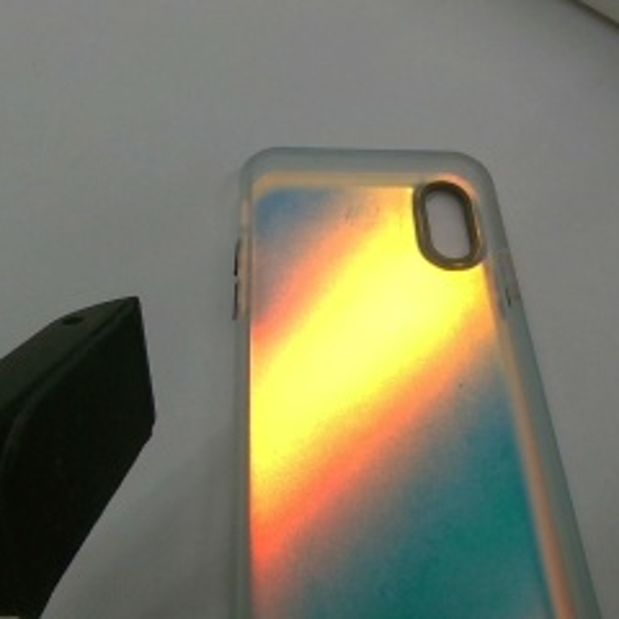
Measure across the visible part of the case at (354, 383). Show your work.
Actual span: about 7.7 cm
Endpoints: (241, 383), (540, 383)
Apparent span = 540 - 241 = 299 px
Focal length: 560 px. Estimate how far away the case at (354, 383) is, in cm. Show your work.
Distance = focal length * actual span / apparent span = 560 * 7.7 / 299 = 14.4 cm
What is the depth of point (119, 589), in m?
0.110
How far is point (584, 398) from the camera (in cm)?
14.7
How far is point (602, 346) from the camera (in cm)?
15.6
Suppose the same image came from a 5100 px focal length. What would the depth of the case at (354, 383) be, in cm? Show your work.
Distance = focal length * actual span / apparent span = 5100 * 7.7 / 299 = 131.3 cm
